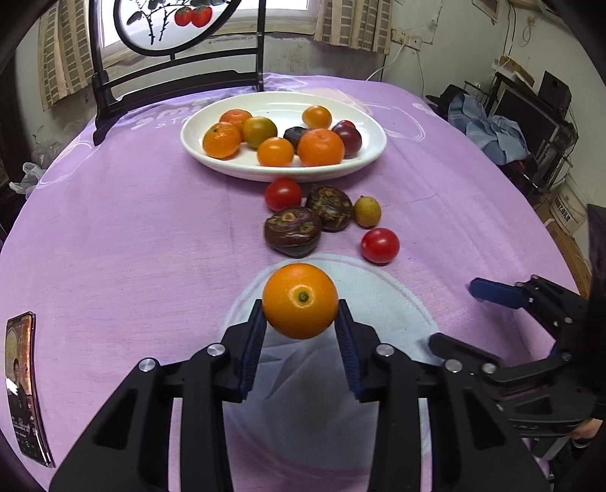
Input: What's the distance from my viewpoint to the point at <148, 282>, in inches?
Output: 6 in.
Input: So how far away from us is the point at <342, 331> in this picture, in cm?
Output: 10 cm.
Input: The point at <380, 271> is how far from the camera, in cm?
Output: 17 cm.
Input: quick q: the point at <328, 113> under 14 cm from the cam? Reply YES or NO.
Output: NO.
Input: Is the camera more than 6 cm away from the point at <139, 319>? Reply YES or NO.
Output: YES.
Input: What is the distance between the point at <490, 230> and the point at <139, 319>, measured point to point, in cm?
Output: 37 cm.
